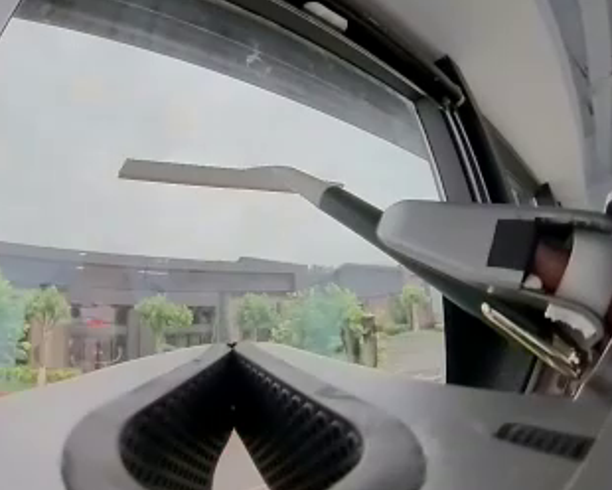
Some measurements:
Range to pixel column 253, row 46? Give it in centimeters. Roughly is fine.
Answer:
approximately 38 centimeters
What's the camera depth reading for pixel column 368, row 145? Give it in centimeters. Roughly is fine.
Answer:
approximately 51 centimeters
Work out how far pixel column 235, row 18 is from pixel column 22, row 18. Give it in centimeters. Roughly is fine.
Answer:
approximately 30 centimeters
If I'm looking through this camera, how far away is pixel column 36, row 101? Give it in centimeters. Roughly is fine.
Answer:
approximately 18 centimeters
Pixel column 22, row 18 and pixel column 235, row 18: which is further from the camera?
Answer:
pixel column 235, row 18
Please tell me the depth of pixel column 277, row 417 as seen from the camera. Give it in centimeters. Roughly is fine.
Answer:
approximately 9 centimeters
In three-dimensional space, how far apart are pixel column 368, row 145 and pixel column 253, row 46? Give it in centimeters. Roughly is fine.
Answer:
approximately 26 centimeters
